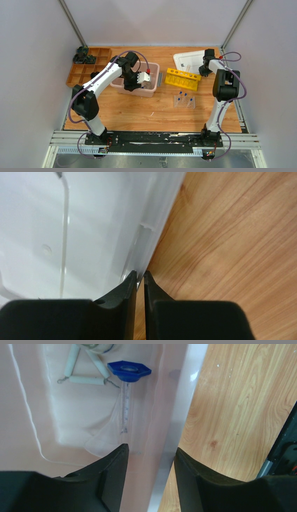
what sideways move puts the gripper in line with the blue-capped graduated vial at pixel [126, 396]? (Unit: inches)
1.6 to the left
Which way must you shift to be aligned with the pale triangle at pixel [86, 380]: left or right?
left
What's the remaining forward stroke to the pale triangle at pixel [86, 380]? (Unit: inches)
4.8
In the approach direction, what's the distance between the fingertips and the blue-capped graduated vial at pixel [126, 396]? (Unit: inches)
4.5
